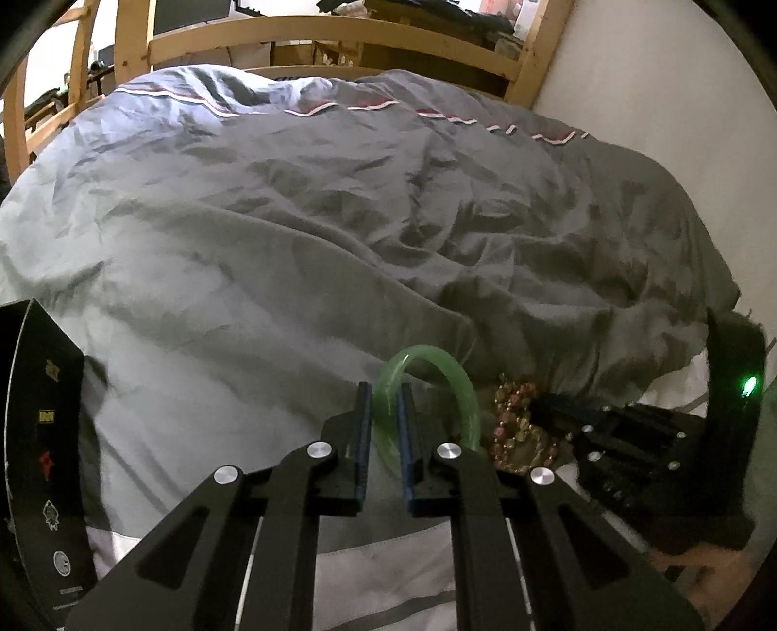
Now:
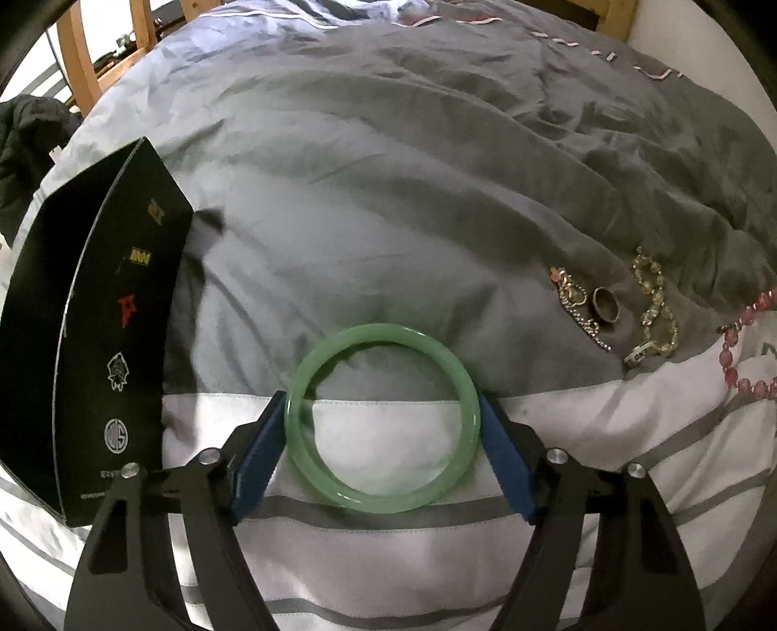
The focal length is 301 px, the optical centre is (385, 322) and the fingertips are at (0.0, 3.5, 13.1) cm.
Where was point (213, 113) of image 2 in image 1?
[102, 236]
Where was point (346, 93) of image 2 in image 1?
[209, 232]
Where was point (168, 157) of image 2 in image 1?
[61, 293]
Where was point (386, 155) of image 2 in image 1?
[232, 326]
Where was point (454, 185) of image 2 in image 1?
[290, 362]
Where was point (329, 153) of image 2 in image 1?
[184, 323]
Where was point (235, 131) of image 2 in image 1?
[111, 279]
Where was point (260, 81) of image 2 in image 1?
[140, 206]
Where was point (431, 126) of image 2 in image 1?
[283, 277]
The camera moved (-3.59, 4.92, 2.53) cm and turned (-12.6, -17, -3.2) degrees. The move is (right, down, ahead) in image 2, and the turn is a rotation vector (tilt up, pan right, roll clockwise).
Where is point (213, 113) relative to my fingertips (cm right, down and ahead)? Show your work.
Match in image 1: (102, 236)
Lens distortion: too large to triangulate
Estimated depth ≈ 16.3 cm
Right of the camera ≈ -13.5 cm
Down from the camera ≈ -16.4 cm
From the fingertips = (right, down, depth) - fingertips = (-13.5, -16.4, 16.3) - (0.0, 3.5, 13.1) = (-13.5, -19.9, 3.2) cm
Between the fingers? no
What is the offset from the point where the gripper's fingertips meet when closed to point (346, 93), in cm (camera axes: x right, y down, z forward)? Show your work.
Match in image 1: (209, 232)
Lens distortion: too large to triangulate
Estimated depth ≈ 15.8 cm
Right of the camera ≈ -2.7 cm
Down from the camera ≈ -15.5 cm
From the fingertips = (right, down, depth) - fingertips = (-2.7, -15.5, 15.8) - (0.0, 3.5, 13.1) = (-2.7, -19.0, 2.7) cm
Between the fingers? no
